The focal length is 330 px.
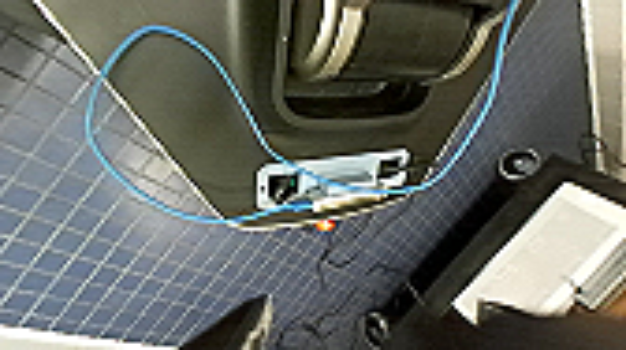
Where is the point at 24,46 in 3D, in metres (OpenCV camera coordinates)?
(-0.400, -0.194, 0.467)

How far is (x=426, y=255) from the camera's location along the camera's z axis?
1.252 meters

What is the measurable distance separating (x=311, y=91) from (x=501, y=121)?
96.1 cm

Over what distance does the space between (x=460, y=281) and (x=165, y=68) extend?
106.7cm

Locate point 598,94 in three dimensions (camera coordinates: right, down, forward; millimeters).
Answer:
(1163, -358, 1328)

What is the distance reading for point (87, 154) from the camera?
0.568m

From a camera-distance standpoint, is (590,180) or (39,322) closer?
(39,322)

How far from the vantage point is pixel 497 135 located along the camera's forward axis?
113.2 cm

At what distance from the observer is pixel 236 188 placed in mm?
351

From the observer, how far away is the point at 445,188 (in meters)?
1.121

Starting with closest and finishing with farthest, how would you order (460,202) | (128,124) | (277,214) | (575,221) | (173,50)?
(173,50), (277,214), (128,124), (575,221), (460,202)

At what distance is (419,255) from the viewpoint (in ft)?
4.016

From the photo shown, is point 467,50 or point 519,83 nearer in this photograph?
point 467,50

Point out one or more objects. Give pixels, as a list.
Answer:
- blue cable (91, 117)

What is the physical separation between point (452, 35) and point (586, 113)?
1497 millimetres

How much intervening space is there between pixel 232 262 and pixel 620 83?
152.1cm

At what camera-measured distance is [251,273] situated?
2.837 ft

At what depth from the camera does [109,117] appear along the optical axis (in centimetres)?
55.9
